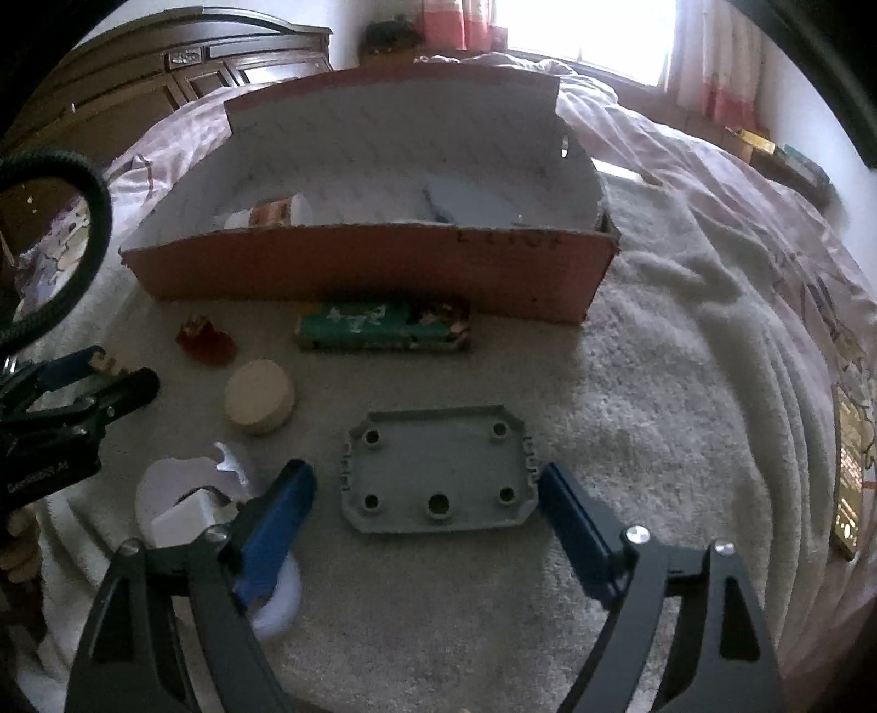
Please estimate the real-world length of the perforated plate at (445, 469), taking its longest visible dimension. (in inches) Along its longest axis, the perforated plate at (445, 469) measures 2.7in.
